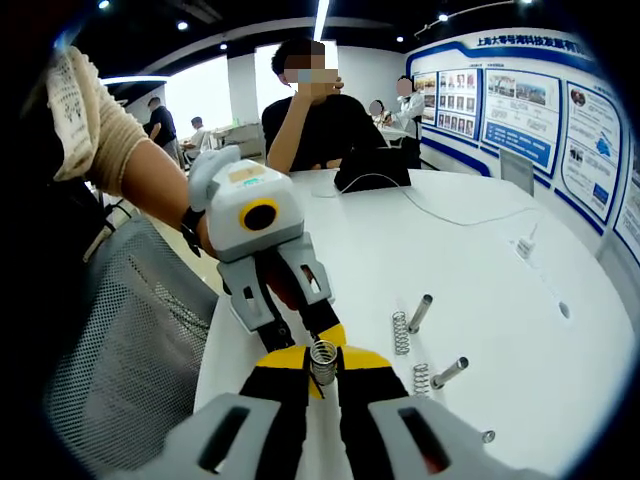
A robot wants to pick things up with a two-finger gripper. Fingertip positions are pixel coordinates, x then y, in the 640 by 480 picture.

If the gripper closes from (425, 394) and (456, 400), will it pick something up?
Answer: No

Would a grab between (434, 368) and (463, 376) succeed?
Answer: Yes

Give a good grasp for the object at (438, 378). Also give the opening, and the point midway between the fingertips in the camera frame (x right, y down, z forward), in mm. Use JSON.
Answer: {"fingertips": [[439, 362], [457, 386]], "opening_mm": 33, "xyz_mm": [119, 121, 148]}

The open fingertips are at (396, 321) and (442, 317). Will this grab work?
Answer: Yes

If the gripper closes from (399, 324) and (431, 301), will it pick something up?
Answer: Yes

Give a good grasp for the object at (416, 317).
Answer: [[406, 303], [422, 332]]

